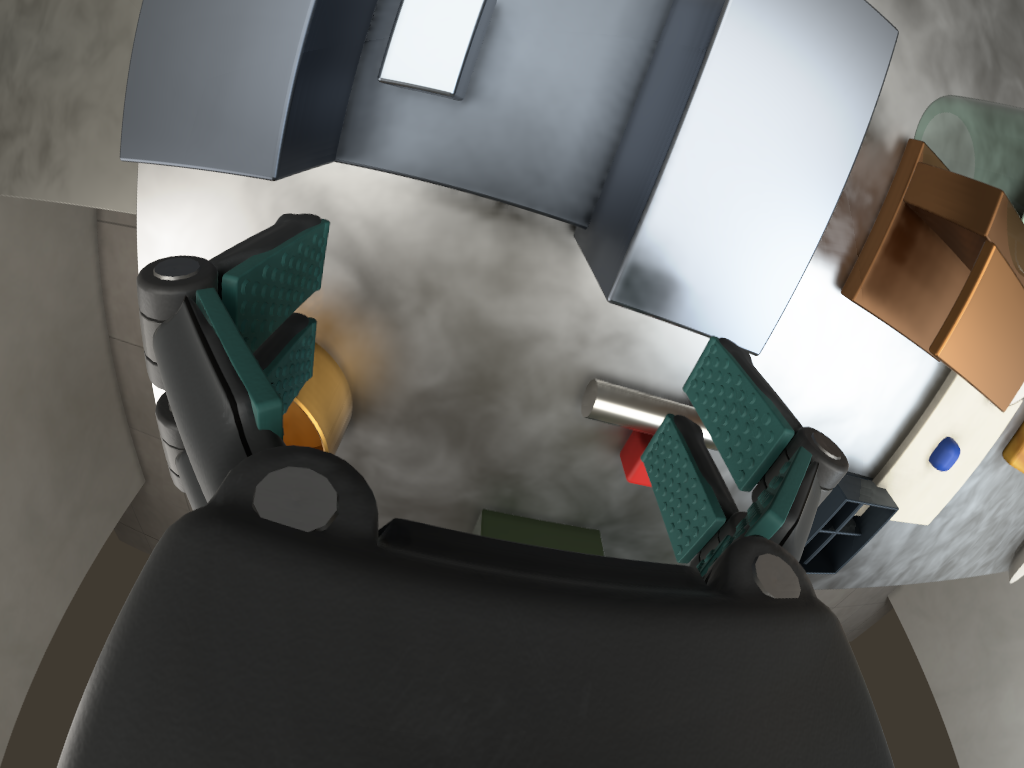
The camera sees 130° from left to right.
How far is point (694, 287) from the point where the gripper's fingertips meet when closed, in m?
0.071

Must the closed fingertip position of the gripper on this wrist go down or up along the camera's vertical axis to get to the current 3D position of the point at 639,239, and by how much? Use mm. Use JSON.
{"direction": "up", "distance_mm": 38}

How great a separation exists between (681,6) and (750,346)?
0.142 metres

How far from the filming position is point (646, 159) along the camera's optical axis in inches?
5.45

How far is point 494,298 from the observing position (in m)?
0.243

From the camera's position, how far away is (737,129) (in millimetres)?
114

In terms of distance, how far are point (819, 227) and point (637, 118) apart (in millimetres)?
84

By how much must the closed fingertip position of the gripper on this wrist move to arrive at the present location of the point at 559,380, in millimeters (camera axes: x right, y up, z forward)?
(30, -7, 144)

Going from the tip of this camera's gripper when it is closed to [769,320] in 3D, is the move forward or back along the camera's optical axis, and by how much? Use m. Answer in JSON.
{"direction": "forward", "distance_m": 0.022}

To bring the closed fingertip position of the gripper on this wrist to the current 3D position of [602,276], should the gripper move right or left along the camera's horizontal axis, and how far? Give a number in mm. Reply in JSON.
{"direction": "right", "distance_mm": 34}

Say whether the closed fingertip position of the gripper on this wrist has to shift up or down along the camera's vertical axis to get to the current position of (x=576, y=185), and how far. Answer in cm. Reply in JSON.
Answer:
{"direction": "up", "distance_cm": 8.0}

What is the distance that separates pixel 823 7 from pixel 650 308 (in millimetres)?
130

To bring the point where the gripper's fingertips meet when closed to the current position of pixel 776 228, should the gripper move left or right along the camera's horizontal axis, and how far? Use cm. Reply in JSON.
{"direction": "right", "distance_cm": 9.3}

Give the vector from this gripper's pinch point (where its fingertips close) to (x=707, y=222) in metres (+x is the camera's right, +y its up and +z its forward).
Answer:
(0.066, 0.044, 0.003)

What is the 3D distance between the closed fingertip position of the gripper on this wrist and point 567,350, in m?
0.137

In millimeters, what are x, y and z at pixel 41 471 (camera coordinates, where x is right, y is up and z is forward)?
(-1567, -291, 890)

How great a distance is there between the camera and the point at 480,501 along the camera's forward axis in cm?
33.1

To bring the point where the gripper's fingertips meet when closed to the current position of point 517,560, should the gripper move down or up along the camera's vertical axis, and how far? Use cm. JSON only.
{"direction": "down", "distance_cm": 2.7}

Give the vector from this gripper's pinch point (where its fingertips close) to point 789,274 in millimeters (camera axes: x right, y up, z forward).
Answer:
(104, 31, 12)

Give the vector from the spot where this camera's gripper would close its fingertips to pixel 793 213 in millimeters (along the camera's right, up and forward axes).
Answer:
(100, 51, -1)
